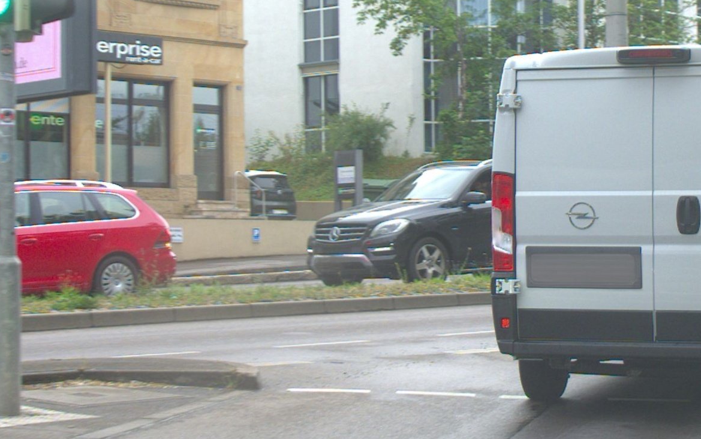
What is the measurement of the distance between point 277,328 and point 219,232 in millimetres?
23055

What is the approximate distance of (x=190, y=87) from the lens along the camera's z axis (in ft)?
153

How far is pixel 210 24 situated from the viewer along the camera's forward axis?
4703 cm

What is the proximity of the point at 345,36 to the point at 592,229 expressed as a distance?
47095mm

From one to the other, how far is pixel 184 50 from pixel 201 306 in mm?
26015

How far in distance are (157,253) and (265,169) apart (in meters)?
25.8

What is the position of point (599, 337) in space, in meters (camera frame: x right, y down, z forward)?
(1.43, 0.67, 11.86)

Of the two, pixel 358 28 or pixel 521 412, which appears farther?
pixel 358 28

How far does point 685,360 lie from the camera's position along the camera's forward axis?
11.7 meters

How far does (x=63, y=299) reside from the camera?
2038 cm

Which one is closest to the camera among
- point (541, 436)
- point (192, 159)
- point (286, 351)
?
point (541, 436)

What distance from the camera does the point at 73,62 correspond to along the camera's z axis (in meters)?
31.8

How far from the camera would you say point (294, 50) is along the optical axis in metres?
59.7

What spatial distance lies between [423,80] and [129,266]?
1307 inches

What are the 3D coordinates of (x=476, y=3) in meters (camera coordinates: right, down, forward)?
(3.46, -5.86, 56.34)

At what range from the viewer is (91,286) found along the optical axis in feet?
71.7

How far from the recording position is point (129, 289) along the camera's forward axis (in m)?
23.8

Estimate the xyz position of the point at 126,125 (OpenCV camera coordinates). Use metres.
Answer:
(-4.81, -1.99, 44.01)

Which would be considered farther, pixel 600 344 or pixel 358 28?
pixel 358 28

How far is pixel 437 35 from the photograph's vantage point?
5637 centimetres

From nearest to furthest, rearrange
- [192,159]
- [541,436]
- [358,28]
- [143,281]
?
1. [541,436]
2. [143,281]
3. [192,159]
4. [358,28]

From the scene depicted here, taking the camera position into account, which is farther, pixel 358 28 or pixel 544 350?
pixel 358 28

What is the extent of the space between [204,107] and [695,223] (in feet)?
117
